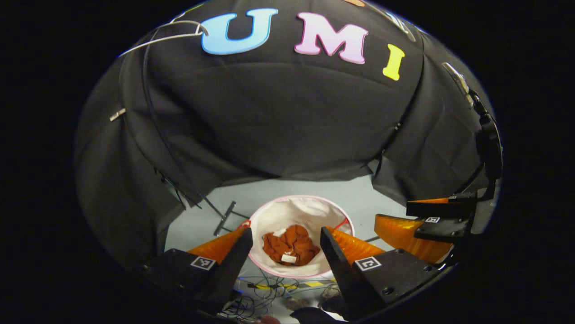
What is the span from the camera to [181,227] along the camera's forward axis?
0.84 meters

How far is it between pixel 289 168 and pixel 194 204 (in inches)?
35.03

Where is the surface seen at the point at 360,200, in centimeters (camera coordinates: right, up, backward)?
(62.3, -37.1, -107.4)

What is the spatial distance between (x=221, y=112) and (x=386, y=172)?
1.38 m

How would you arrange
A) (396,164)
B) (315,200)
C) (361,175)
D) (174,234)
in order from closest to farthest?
(315,200) < (174,234) < (396,164) < (361,175)

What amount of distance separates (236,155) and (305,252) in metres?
0.69

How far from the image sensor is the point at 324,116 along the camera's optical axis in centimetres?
72.3

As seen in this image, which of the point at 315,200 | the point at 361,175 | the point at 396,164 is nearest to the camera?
the point at 315,200

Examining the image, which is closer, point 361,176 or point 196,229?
point 196,229

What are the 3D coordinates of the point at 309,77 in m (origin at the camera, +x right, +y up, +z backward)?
(0.097, 0.425, -0.537)

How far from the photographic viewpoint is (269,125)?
70.3 cm

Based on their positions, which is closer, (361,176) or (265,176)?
(265,176)

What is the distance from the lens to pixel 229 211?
946 millimetres

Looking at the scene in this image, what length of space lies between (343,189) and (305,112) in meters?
0.82

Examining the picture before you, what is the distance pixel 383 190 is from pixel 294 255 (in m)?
1.10

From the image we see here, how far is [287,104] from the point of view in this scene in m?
0.63

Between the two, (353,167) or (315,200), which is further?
(353,167)

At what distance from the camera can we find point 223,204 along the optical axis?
3.257 feet

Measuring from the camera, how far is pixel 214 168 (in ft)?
2.79

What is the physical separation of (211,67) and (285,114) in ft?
1.44

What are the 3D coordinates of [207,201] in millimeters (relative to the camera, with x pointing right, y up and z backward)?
(-482, -266, -745)

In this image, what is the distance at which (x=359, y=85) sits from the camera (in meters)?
0.59

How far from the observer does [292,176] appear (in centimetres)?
109.3
